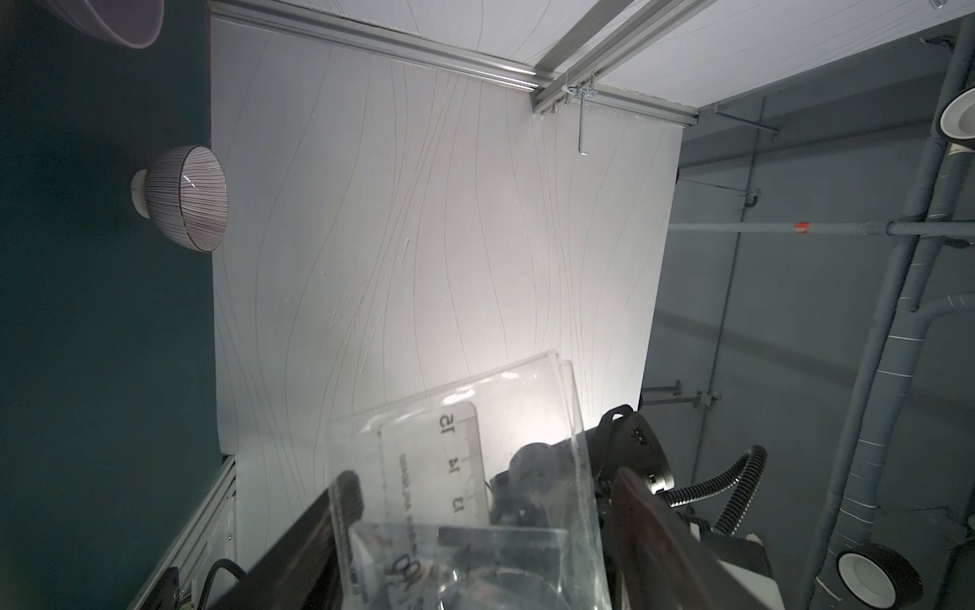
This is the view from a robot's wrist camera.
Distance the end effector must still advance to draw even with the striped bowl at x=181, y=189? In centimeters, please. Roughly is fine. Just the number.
28

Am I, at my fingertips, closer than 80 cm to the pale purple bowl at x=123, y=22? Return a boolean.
true

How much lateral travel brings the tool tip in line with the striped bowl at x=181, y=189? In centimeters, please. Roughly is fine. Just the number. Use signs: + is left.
30

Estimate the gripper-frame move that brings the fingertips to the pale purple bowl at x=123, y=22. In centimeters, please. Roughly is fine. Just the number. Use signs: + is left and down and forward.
28, -15, 26

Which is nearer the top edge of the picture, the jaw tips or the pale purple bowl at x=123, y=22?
the pale purple bowl at x=123, y=22

